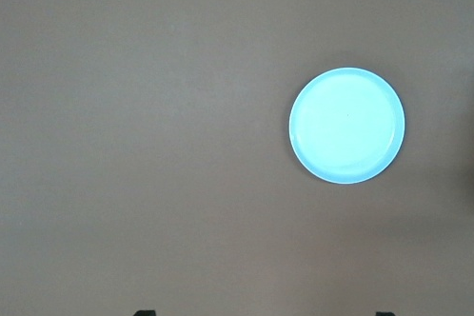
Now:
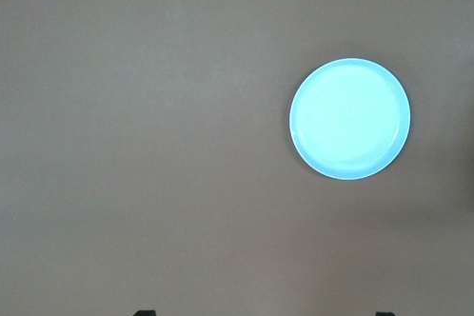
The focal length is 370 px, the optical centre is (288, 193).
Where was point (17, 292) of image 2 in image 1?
[21, 296]
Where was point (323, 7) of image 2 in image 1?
[321, 19]
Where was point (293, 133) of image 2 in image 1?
[293, 140]
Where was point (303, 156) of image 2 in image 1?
[302, 162]
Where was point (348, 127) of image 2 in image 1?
[346, 133]
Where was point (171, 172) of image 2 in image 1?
[175, 177]
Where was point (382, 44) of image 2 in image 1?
[377, 54]
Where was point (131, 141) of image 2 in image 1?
[136, 147]
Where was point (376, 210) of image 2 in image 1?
[373, 214]
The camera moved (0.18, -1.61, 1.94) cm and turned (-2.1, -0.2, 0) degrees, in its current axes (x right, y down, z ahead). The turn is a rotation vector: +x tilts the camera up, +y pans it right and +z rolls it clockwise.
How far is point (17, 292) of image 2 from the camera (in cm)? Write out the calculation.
In image 1: (21, 296)
Lens distortion: small
With the camera's turn undone = (21, 296) rotated by (2.1, 0.2, 0) degrees = (25, 281)
Parallax in y = 281 - 292 = -11 px
Pixels from centre = 281 - 193 = 88 px
Depth = (focal length * move down - pixels from centre * move ahead) / parallax = (370 * (-1.61) - 88 * 1.94) / (-11) = (-595.7 - 170.72) / (-11) = -766.42 / (-11) = 69.7 cm
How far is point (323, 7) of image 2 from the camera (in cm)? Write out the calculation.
In image 1: (321, 19)
Lens distortion: small
With the camera's turn undone = (321, 19) rotated by (2.1, 0.2, 0) degrees = (323, 2)
Parallax in y = 2 - 7 = -5 px, too small to triangulate
Depth by eye ~ 55.2 cm
